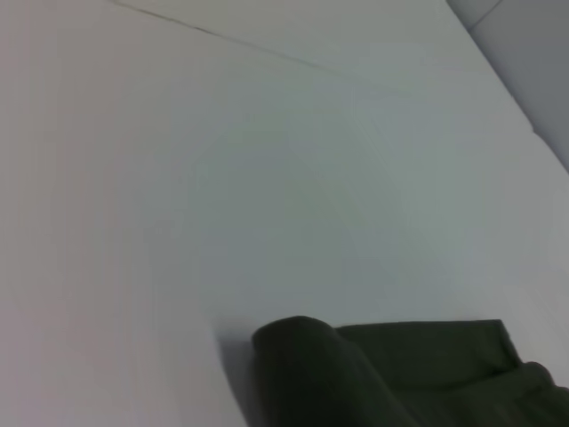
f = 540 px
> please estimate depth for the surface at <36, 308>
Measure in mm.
176 mm
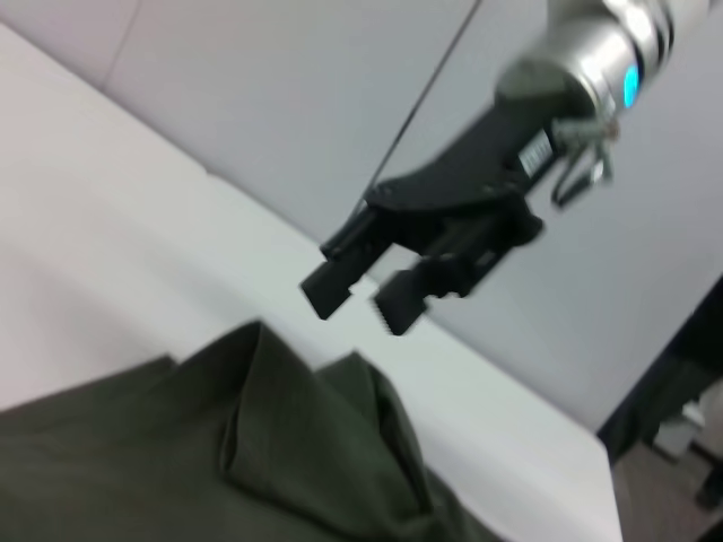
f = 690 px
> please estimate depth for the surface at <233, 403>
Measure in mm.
337 mm
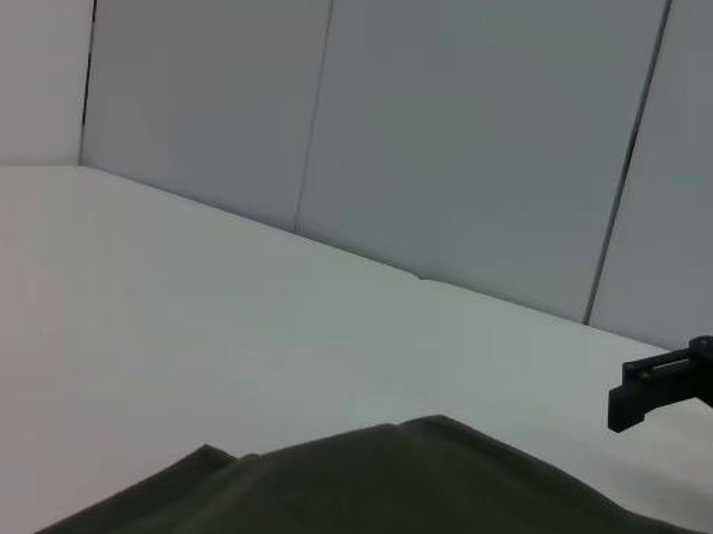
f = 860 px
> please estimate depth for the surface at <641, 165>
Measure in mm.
859 mm
